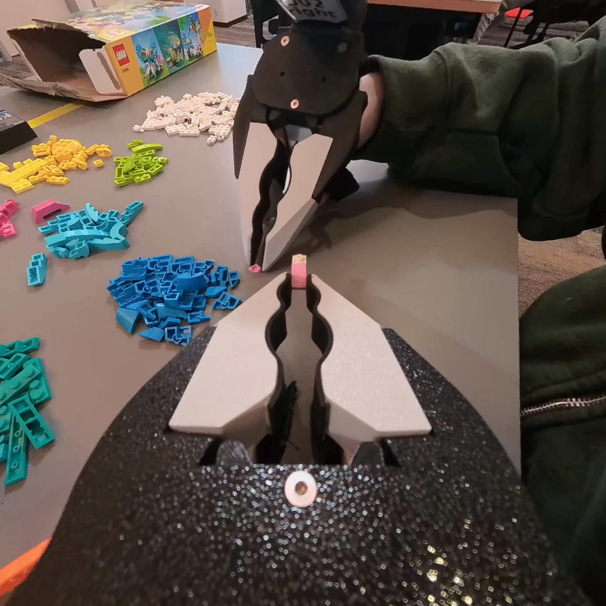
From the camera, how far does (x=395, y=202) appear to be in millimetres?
265

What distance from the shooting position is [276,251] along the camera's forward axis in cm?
20.1

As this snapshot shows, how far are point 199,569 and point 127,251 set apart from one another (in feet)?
0.789

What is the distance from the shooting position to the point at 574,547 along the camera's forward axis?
128 mm

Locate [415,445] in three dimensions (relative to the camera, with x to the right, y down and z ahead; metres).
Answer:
(0.026, 0.033, 0.061)

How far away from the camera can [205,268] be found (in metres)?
0.208

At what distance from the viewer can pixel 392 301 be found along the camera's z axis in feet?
0.651

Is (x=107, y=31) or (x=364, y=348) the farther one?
(x=107, y=31)

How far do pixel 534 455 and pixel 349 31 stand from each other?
0.925ft

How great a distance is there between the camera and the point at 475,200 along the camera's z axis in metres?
0.268

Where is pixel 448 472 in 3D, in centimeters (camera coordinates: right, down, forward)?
(3.0, 3.6, 5.6)

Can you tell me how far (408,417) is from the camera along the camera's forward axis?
67 millimetres

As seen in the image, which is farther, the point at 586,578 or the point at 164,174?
the point at 164,174

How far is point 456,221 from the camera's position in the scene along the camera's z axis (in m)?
0.249

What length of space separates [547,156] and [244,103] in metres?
0.268

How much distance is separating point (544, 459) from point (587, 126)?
0.876ft

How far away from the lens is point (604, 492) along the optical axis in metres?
0.125

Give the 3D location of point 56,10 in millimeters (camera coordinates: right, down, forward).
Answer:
(-2607, -3099, 2786)

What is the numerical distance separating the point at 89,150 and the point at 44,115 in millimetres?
155

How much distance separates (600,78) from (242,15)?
4.884 meters

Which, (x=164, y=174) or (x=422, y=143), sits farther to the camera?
(x=164, y=174)

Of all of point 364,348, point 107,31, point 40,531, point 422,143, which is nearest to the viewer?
point 364,348

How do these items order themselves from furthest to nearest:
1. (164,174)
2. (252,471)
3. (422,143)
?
(164,174) → (422,143) → (252,471)
